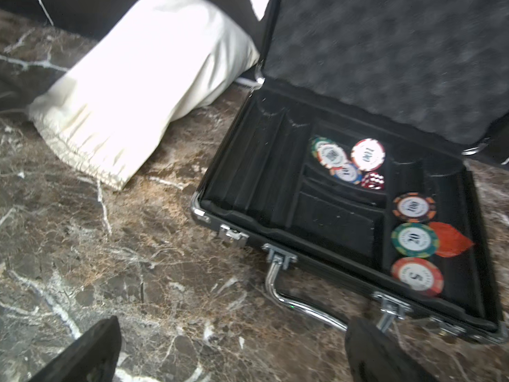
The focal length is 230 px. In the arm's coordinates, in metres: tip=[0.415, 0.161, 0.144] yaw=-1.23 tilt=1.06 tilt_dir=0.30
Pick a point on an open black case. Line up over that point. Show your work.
Open black case: at (405, 52)
Going straight down, the gripper lands at: (219, 347)
Offset right in the image ≈ 0.197 m
Offset up in the image ≈ 0.263 m
Image right, in the arm's axes = (cos(yaw), sin(yaw)) = (cos(-1.23), sin(-1.23)) = (0.334, -0.942)
Image up, in the arm's axes = (-sin(yaw), cos(yaw)) = (0.942, 0.334)
Move = offset right × image right + offset up × image up = 0.197 × (0.334, -0.942) + 0.263 × (0.942, 0.334) = (0.314, -0.098) m
New position = tip + move = (0.415, 0.161) + (0.314, -0.098) = (0.729, 0.063) m
Length of the move = √(0.314² + (-0.098)²) = 0.329 m
Lined up before the move (within 0.02 m)? 0.329 ≥ 0.02, so no
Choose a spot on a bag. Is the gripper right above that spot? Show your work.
Bag: at (145, 87)
Going straight down, the gripper lands at: (219, 347)
Offset right in the image ≈ -0.099 m
Offset up in the image ≈ 0.240 m
Image right, in the arm's axes = (cos(yaw), sin(yaw)) = (cos(-1.23), sin(-1.23)) = (0.334, -0.942)
Image up, in the arm's axes = (-sin(yaw), cos(yaw)) = (0.942, 0.334)
Move = offset right × image right + offset up × image up = -0.099 × (0.334, -0.942) + 0.240 × (0.942, 0.334) = (0.193, 0.173) m
New position = tip + move = (0.415, 0.161) + (0.193, 0.173) = (0.608, 0.334) m
Length of the move = √(0.193² + 0.173²) = 0.259 m
Lined up (within 0.02 m)? 0.259 ≥ 0.02, so no
